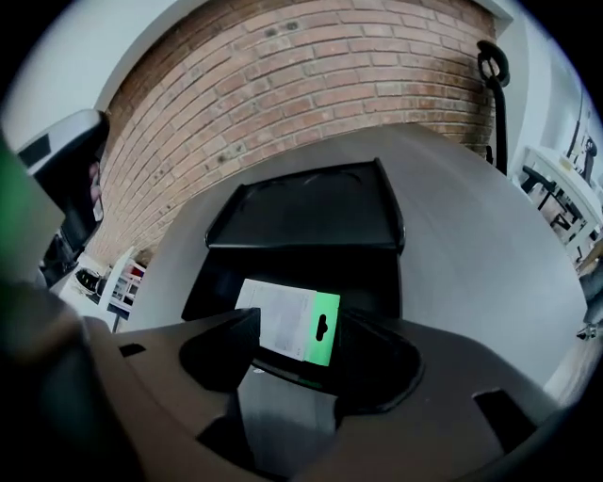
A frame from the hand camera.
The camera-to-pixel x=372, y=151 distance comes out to 12.7 inches.
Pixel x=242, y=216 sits 7.9 inches from the camera.
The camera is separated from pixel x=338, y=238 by 5.0 inches.
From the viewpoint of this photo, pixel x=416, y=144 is 11.2 inches away.
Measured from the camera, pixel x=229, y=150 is 19.0 inches away.
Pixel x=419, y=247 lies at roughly 6.0 inches from the camera.
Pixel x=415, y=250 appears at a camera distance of 6.0 inches.
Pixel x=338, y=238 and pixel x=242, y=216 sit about 5.7 inches from each other.
